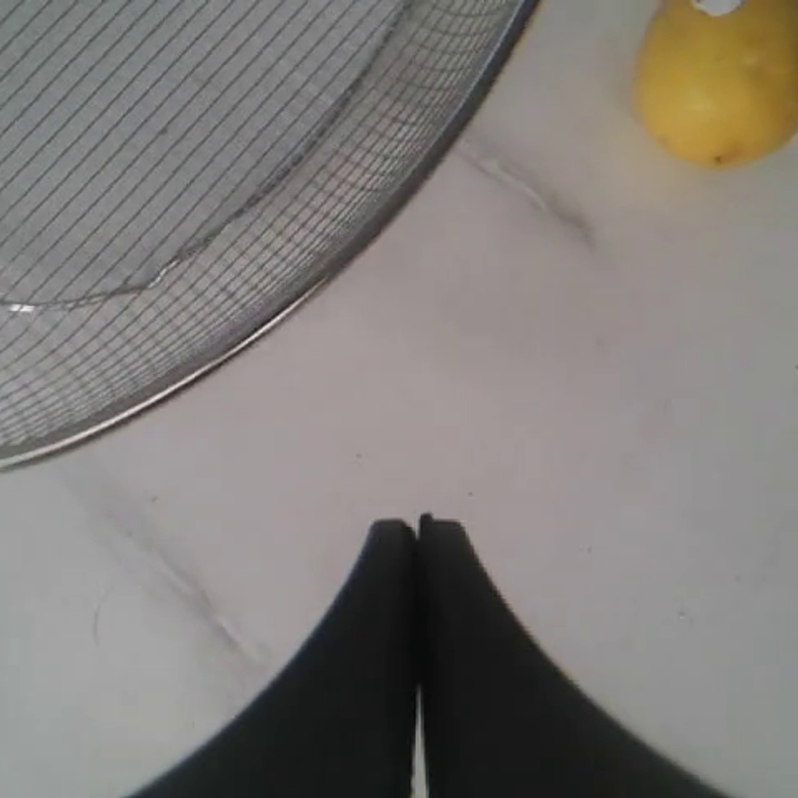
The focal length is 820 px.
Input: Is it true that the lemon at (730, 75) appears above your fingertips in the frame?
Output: Yes.
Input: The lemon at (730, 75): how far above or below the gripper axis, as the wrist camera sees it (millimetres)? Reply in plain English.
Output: The TCP, moving up or down in the tool frame to center on the lemon at (730, 75), needs to go 66 millimetres up.
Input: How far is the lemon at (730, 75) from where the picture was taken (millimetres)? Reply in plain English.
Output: From the lens, the lemon at (730, 75) is about 236 millimetres away.
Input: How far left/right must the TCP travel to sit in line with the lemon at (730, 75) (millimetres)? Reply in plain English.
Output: With respect to the gripper tips, the lateral displacement of the lemon at (730, 75) is 91 millimetres to the right.
